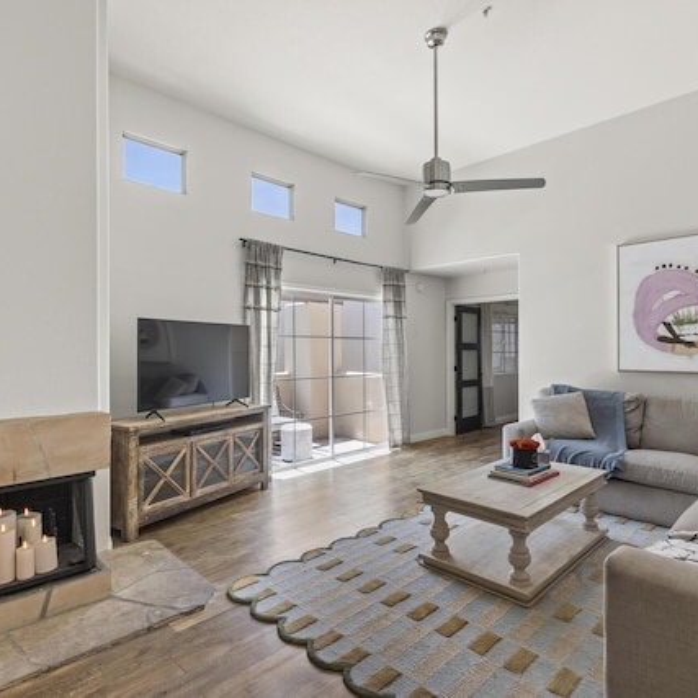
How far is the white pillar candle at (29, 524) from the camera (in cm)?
228.7
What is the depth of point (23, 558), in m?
2.217
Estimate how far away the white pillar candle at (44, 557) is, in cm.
229.1
